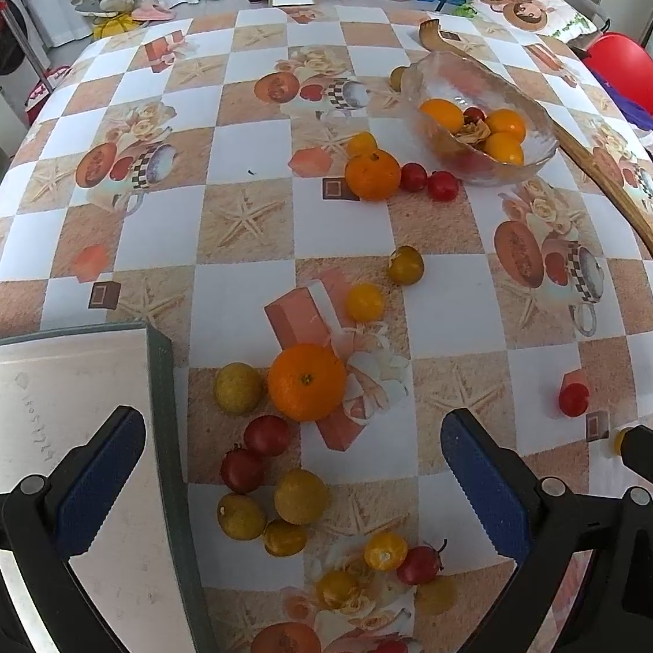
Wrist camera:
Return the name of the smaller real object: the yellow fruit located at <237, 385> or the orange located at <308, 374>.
the yellow fruit
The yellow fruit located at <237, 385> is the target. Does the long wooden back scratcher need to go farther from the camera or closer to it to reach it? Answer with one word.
closer
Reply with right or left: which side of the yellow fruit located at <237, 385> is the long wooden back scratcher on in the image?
right
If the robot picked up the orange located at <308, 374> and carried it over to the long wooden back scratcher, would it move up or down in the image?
up
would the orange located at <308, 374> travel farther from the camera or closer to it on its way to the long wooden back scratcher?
farther
